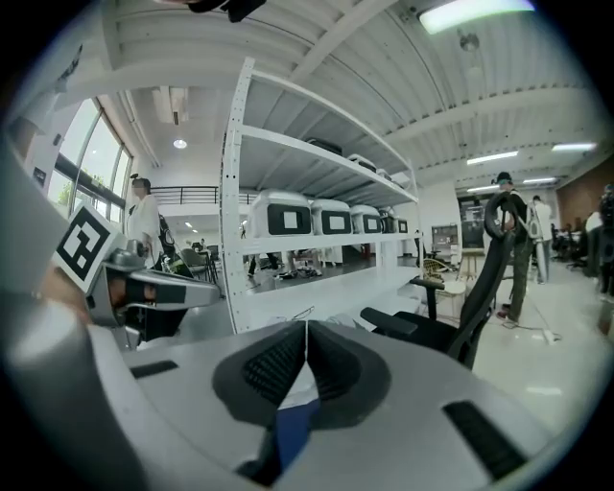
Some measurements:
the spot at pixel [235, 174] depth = 0.405 m
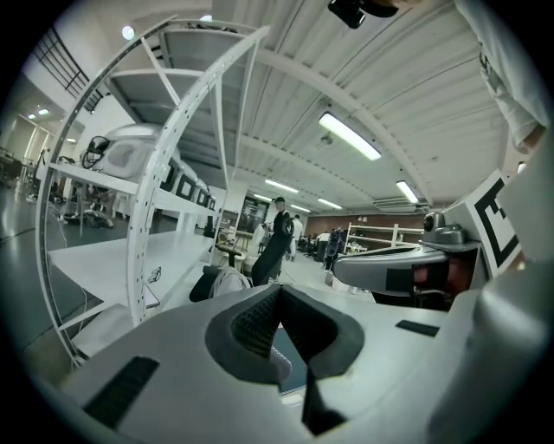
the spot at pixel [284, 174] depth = 4.316 m
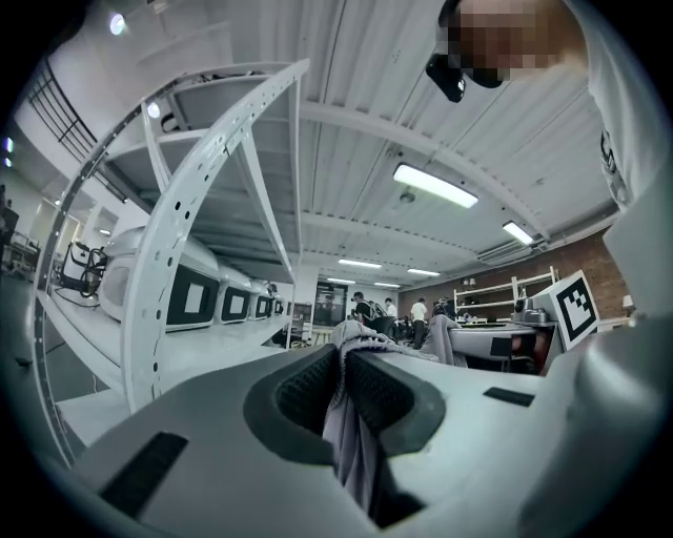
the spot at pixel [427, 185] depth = 1.529 m
